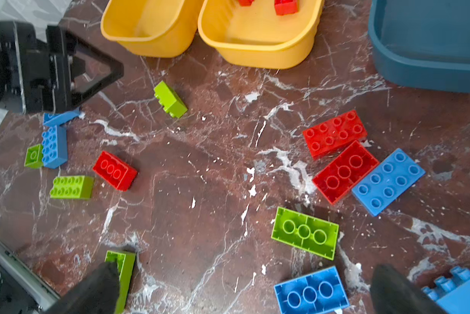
What is the real-world size of the green brick @ (307,232) at its longest? Answer: 6.4 centimeters
How long is the red lego @ (355,162) at its longest point? Answer: 6.5 centimeters
How far apart are the blue brick @ (312,294) and the green brick @ (307,232) in real space, point to point? Answer: 5.3 centimeters
